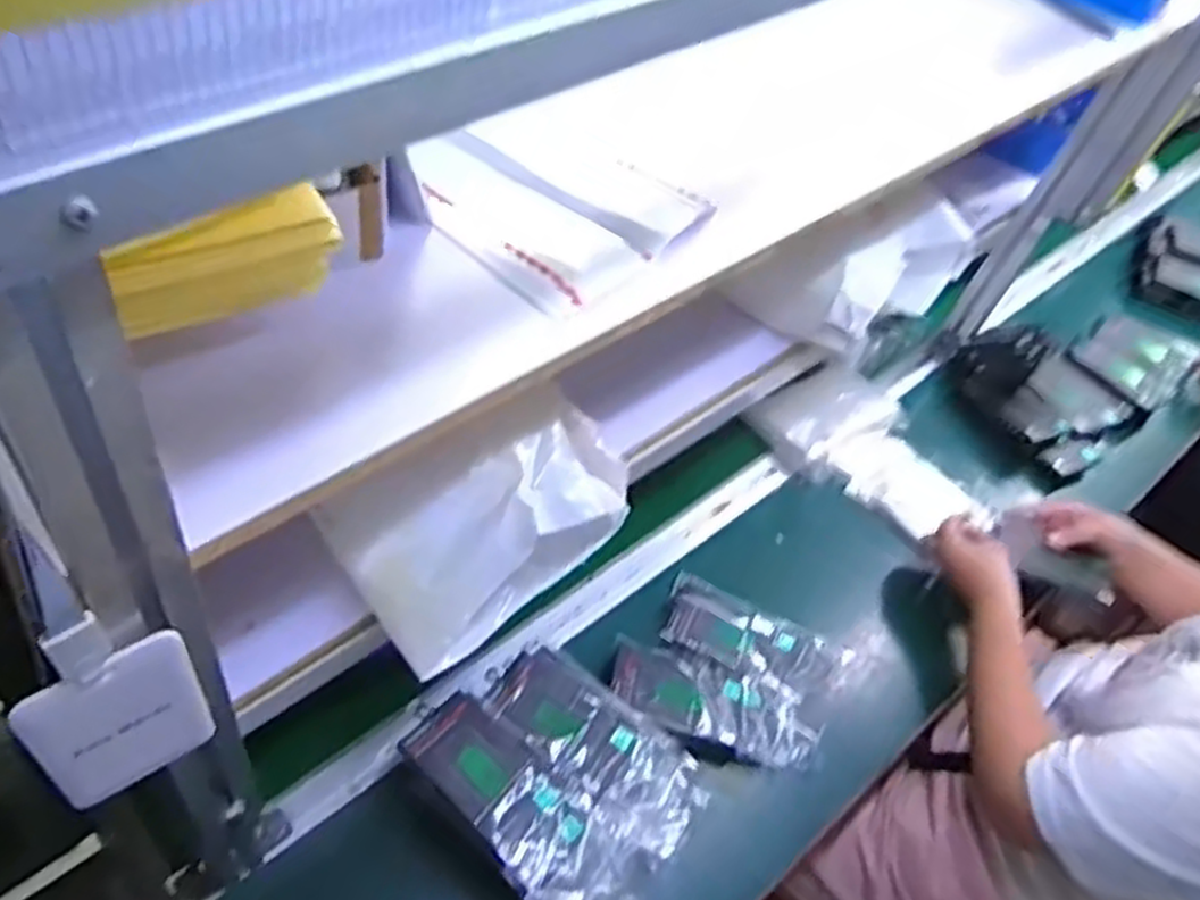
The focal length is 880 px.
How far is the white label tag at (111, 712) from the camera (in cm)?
37.7
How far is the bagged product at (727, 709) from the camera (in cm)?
91.7
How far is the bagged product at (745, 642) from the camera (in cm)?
97.4
